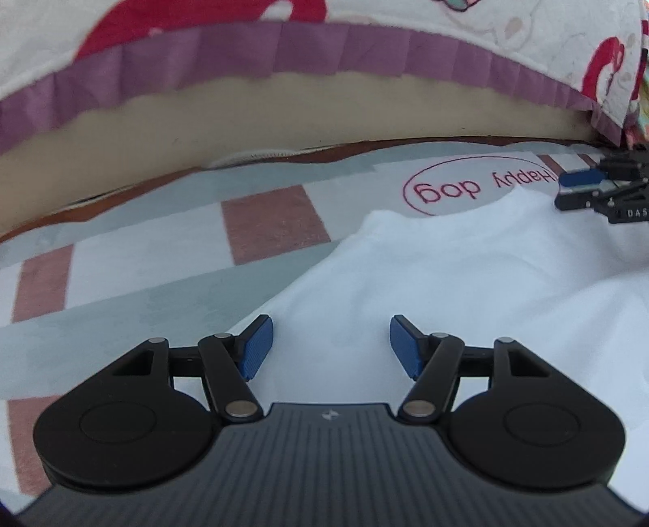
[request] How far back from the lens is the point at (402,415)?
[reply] 6.0 cm
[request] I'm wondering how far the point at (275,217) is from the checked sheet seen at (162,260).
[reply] 8.6 cm
